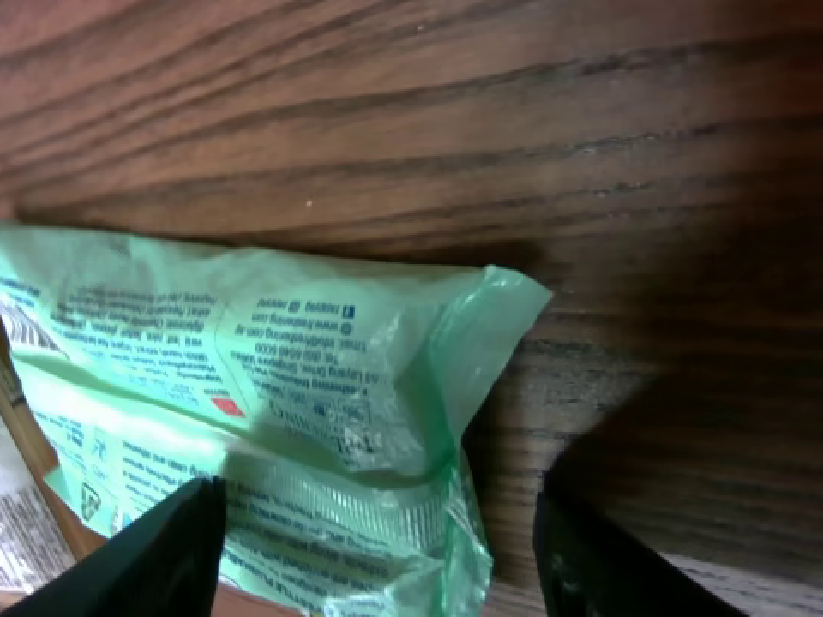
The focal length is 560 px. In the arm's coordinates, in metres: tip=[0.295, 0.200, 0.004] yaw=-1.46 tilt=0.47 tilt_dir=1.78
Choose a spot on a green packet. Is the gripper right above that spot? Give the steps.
Green packet: at (251, 386)
Spot straight below the gripper: (380, 510)
Gap right in the image ≈ -0.020 m
Gap up in the image ≈ 0.022 m
Image right, in the arm's axes = (cos(yaw), sin(yaw)) = (cos(-1.46), sin(-1.46)) = (0.111, -0.994)
Image up, in the arm's axes = (-sin(yaw), cos(yaw)) = (0.994, 0.111)
Move = gap right · image right + gap up · image up = -0.020 · (0.111, -0.994) + 0.022 · (0.994, 0.111) = (0.020, 0.022) m
Target = tip + move = (0.295, 0.200) + (0.020, 0.022) = (0.315, 0.222) m
Length of the move = √(0.020² + 0.022²) = 0.030 m
Lined up (within 0.02 m)? 0.030 ≥ 0.02, so no
